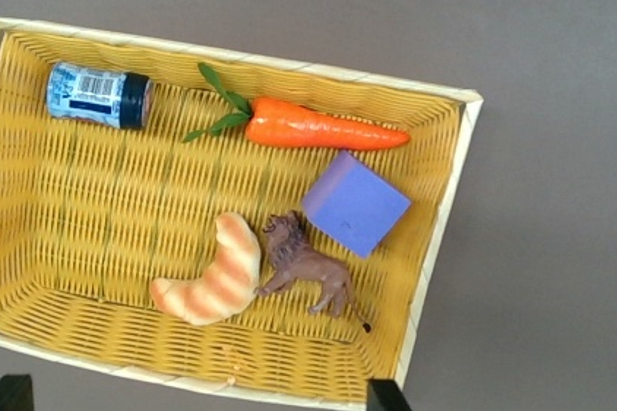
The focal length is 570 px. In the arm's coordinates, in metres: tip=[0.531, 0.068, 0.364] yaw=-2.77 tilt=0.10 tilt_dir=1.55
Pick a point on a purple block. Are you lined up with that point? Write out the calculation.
Purple block: pixel (351, 204)
Where the gripper would land: (242, 168)
Gap right in the image ≈ 0.090 m
Gap up in the image ≈ -0.019 m
Image right, in the arm's axes = (cos(yaw), sin(yaw)) = (cos(-2.77), sin(-2.77)) = (-0.932, -0.363)
Image up, in the arm's axes = (-sin(yaw), cos(yaw)) = (0.363, -0.932)
Move = gap right × image right + gap up × image up = 0.090 × (-0.932, -0.363) + (-0.019) × (0.363, -0.932) = (-0.091, -0.015) m
Goal = tip + move = (0.531, 0.068) + (-0.091, -0.015) = (0.440, 0.053) m
Length of the move = √((-0.091)² + (-0.015)²) = 0.092 m
Lined up (within 0.02 m)? 0.092 ≥ 0.02, so no
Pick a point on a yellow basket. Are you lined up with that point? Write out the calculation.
Yellow basket: pixel (91, 211)
Where the gripper would land: (242, 168)
Gap right in the image ≈ -0.143 m
Gap up in the image ≈ -0.040 m
Image right, in the arm's axes = (cos(yaw), sin(yaw)) = (cos(-2.77), sin(-2.77)) = (-0.932, -0.363)
Image up, in the arm's axes = (-sin(yaw), cos(yaw)) = (0.363, -0.932)
Move = gap right × image right + gap up × image up = -0.143 × (-0.932, -0.363) + (-0.040) × (0.363, -0.932) = (0.119, 0.089) m
Goal = tip + move = (0.531, 0.068) + (0.119, 0.089) = (0.650, 0.157) m
Length of the move = √(0.119² + 0.089²) = 0.149 m
Lined up (within 0.02 m)? 0.149 ≥ 0.02, so no
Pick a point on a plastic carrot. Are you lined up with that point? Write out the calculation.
Plastic carrot: pixel (277, 123)
Where the gripper would land: (242, 168)
Gap right in the image ≈ 0.030 m
Gap up in the image ≈ 0.044 m
Image right, in the arm's axes = (cos(yaw), sin(yaw)) = (cos(-2.77), sin(-2.77)) = (-0.932, -0.363)
Image up, in the arm's axes = (-sin(yaw), cos(yaw)) = (0.363, -0.932)
Move = gap right × image right + gap up × image up = 0.030 × (-0.932, -0.363) + 0.044 × (0.363, -0.932) = (-0.012, -0.052) m
Goal = tip + move = (0.531, 0.068) + (-0.012, -0.052) = (0.519, 0.016) m
Length of the move = √((-0.012)² + (-0.052)²) = 0.053 m
Lined up (within 0.02 m)? 0.053 ≥ 0.02, so no
